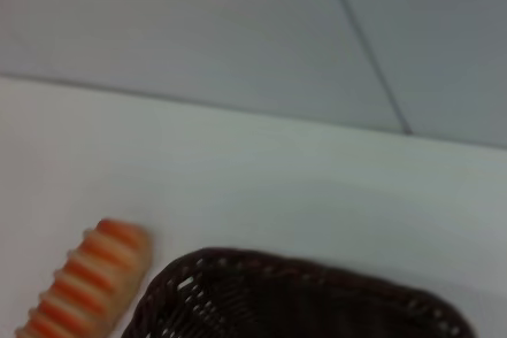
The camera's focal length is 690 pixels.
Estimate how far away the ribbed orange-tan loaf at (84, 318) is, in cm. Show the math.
True span ≈ 5.3 cm
Edges: (46, 292), (107, 333)
Apparent span = √((107 − 46)² + (333 − 292)²) = 73 px
Distance from the camera = focal length × true span ÷ apparent span = 690 × 5.3 ÷ 73 = 50.1 cm
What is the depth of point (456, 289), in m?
0.45
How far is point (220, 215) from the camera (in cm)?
55.2
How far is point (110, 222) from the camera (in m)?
0.54
